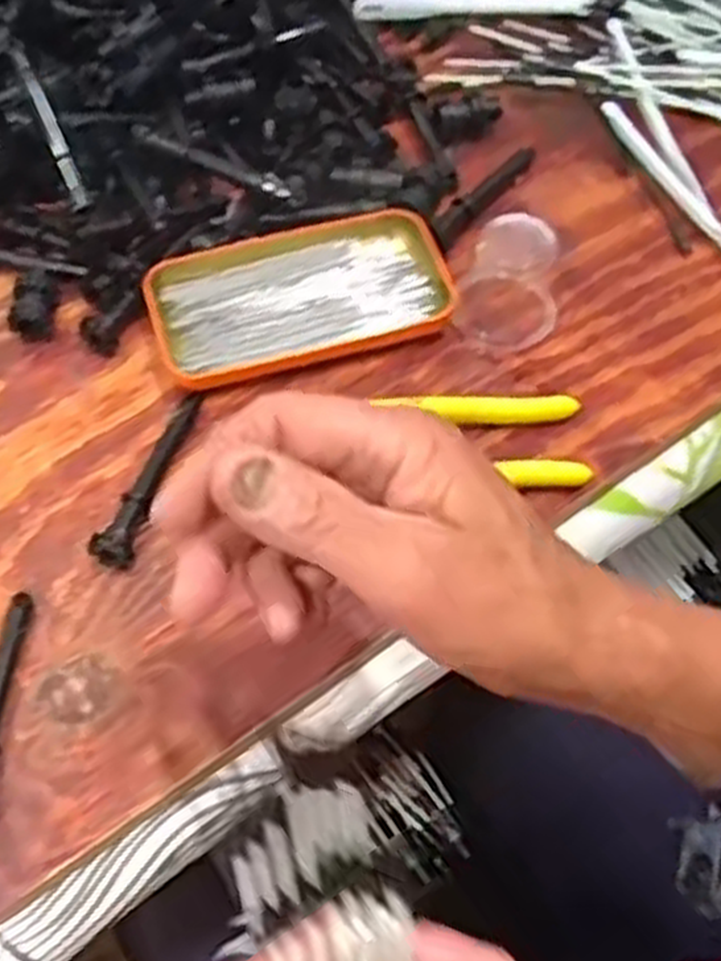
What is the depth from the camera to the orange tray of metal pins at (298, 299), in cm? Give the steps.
Edge pixels: (153, 333), (443, 262)
Physical size across the line of sight ≈ 15.1 cm
Size in pixels = √((443 − 153)² + (333 − 262)²) = 299 px
Focal length ≈ 1000 px
Distance from the camera = focal length × physical size / size in pixels = 1000 × 15.1 / 299 = 50.5 cm
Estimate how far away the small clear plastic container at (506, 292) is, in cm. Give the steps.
Edge pixels: (506, 214), (506, 354)
Physical size across the line of sight ≈ 6.8 cm
Size in pixels = 354 − 214 = 140 px
Distance from the camera = focal length × physical size / size in pixels = 1000 × 6.8 / 140 = 48.6 cm
